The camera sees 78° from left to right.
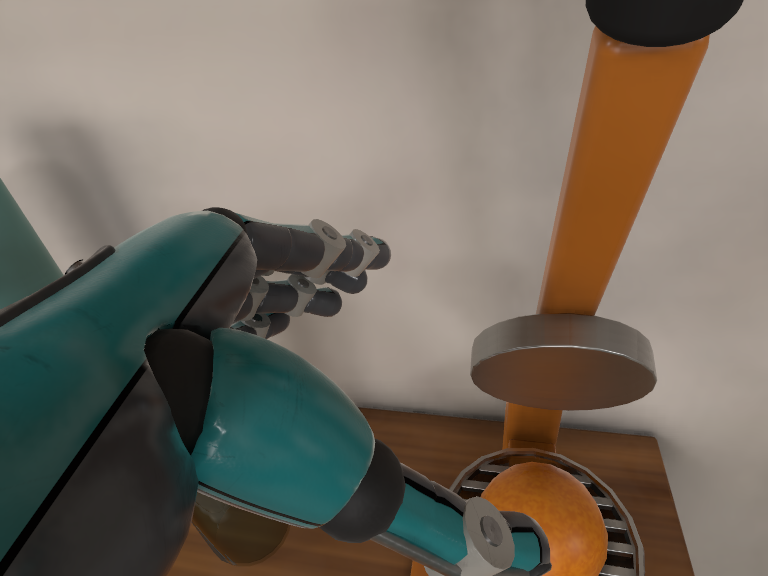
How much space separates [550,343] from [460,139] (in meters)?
0.207

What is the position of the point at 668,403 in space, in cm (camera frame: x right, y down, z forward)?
(27.2, 11.1, 45.1)

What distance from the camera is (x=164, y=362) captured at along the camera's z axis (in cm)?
5.4

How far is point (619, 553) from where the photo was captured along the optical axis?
0.242 metres

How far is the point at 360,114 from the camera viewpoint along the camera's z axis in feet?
1.105

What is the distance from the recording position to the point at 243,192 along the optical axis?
0.399 metres

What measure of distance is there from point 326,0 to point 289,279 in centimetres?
23.9

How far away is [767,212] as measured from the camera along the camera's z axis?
322 millimetres

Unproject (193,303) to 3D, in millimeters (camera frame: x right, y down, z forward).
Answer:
(-26, 2, 64)

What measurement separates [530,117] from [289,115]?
171 millimetres

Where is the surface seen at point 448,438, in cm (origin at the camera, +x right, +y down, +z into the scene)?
(6.8, 16.0, 50.0)

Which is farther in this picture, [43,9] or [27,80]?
[27,80]

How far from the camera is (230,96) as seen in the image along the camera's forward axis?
348 millimetres

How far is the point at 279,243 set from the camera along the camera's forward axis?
0.317 feet

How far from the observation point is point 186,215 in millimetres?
81

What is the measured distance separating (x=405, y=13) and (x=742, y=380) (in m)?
0.413

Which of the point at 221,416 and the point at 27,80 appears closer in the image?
the point at 221,416

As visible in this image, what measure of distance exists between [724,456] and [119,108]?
64.8 cm

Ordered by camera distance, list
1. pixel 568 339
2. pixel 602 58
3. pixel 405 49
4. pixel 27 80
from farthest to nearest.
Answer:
pixel 27 80 > pixel 405 49 > pixel 568 339 > pixel 602 58

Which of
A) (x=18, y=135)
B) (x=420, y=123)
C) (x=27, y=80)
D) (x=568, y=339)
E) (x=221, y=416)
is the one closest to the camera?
(x=221, y=416)

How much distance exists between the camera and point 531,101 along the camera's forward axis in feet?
1.012

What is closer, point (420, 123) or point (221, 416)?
point (221, 416)

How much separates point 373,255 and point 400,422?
0.427 metres
